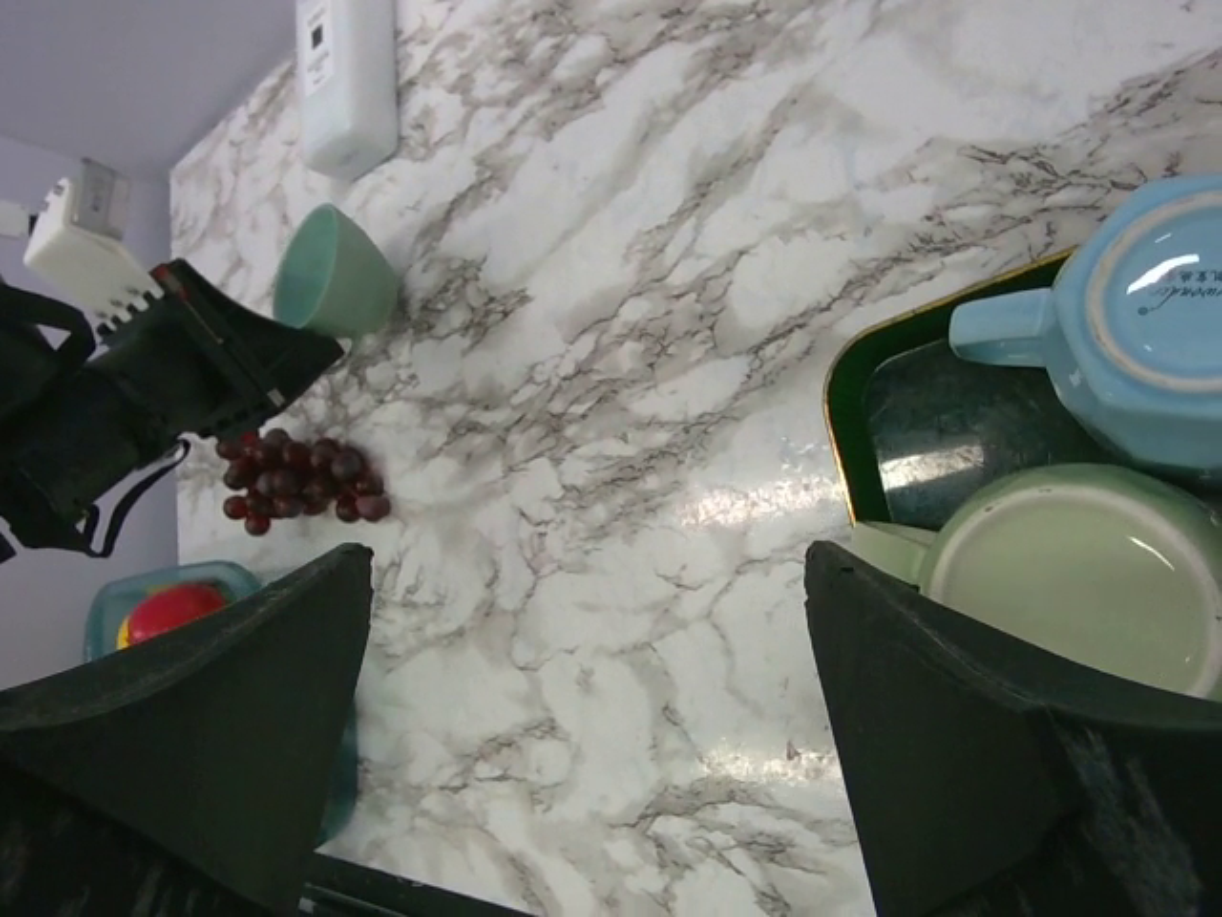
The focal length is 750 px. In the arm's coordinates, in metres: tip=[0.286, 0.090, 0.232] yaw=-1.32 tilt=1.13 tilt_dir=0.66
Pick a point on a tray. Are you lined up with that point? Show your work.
Tray: pixel (925, 459)
Where the gripper would land if lowered straight down: (928, 548)
Error right in the image ≈ 0.001 m
Error up in the image ≈ 0.038 m
Image right, in the arm's axes = (cos(yaw), sin(yaw)) = (cos(-1.32), sin(-1.32)) = (0.248, -0.969)
Image up, in the arm's axes = (-sin(yaw), cos(yaw)) = (0.969, 0.248)
Move = error right × image right + error up × image up = 0.001 × (0.248, -0.969) + 0.038 × (0.969, 0.248) = (0.037, 0.008) m
Target = tip + move = (0.286, 0.090) + (0.037, 0.008) = (0.323, 0.098) m
Distance to move = √(0.037² + 0.008²) = 0.038 m
Lined up (within 0.02 m)? 0.038 ≥ 0.02, so no
